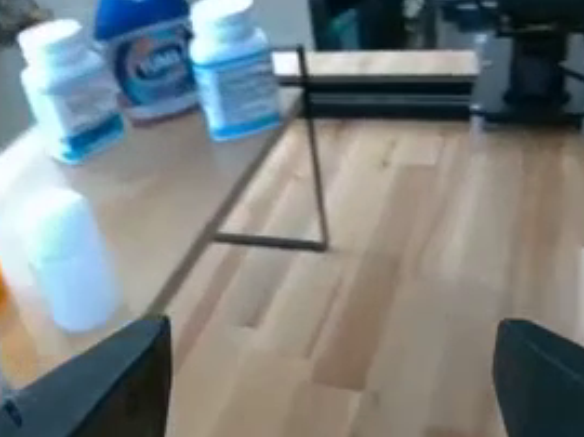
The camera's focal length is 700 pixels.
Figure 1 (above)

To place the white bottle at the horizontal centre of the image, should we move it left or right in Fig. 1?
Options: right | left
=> right
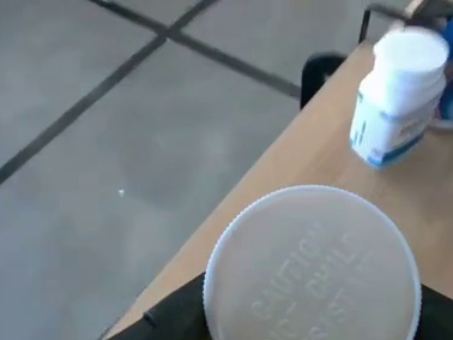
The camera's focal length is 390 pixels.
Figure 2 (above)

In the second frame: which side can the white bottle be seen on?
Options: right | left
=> right
